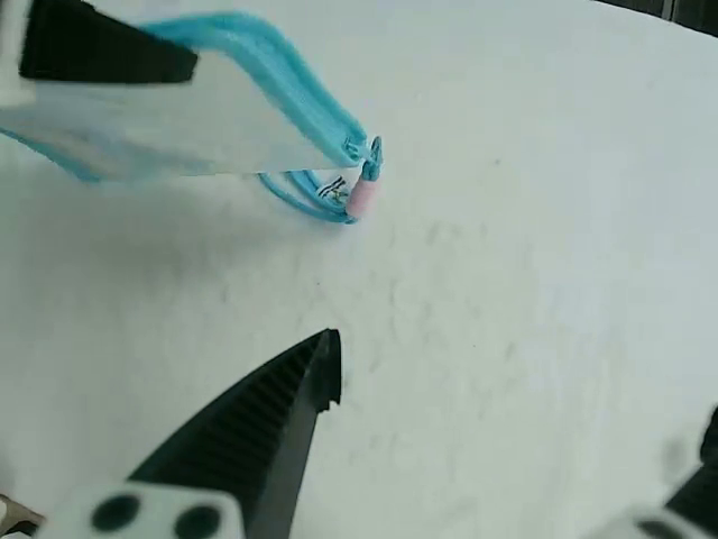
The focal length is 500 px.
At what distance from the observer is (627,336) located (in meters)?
0.339

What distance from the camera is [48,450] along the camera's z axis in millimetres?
302

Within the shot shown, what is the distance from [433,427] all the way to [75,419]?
21.9 centimetres

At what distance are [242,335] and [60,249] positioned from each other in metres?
0.137

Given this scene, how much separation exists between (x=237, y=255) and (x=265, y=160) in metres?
0.096

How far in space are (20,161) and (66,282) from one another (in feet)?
0.332

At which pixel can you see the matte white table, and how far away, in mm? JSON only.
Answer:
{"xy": [539, 225], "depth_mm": 362}

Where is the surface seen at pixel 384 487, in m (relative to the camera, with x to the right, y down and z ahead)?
(0.009, 0.130, 0.303)

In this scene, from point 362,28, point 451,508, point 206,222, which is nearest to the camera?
point 451,508

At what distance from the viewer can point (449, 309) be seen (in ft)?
1.116

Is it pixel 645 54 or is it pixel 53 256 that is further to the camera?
pixel 645 54

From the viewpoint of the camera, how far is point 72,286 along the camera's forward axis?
33.3 centimetres

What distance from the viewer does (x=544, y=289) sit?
348 millimetres

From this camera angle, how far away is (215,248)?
34.6cm

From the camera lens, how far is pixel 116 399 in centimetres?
31.3

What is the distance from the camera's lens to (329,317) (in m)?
0.335

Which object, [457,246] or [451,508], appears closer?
[451,508]

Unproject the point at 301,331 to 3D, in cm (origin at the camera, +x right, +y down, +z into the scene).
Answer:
(-4.5, 4.1, 33.2)
